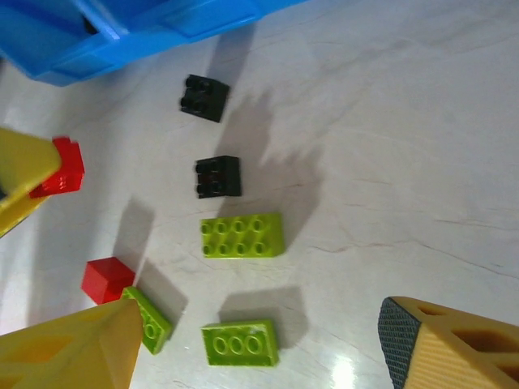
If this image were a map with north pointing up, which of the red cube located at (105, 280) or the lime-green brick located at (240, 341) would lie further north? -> the red cube
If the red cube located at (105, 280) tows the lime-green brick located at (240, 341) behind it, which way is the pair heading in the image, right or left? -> left
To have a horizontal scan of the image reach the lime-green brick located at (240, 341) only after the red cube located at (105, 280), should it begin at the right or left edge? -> left
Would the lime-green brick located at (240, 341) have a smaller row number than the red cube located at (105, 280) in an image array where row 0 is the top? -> no
